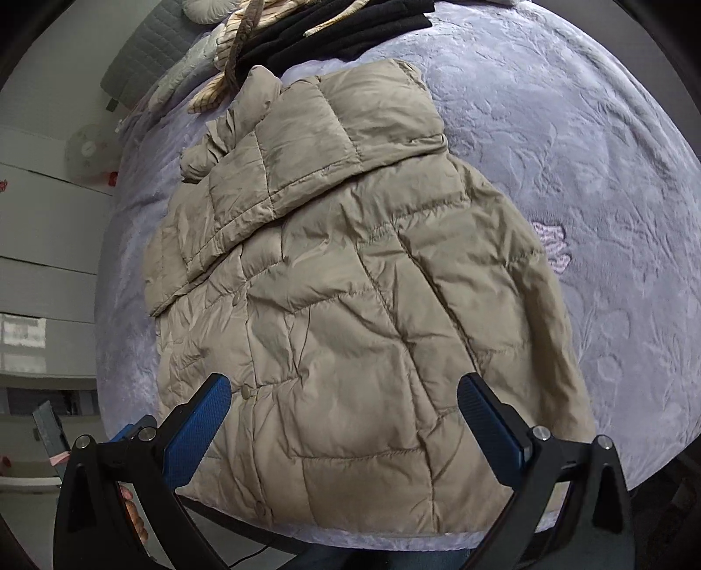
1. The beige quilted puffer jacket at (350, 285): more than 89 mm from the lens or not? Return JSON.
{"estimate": true}
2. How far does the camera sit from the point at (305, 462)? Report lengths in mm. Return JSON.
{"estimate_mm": 173}
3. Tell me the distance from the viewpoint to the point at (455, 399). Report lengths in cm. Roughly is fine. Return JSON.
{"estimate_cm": 15}
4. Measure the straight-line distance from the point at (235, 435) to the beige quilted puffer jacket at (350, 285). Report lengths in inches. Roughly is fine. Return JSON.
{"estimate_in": 7}
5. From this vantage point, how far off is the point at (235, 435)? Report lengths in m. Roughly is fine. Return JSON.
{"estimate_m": 0.21}
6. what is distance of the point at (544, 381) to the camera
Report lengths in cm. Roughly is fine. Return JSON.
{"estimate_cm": 13}
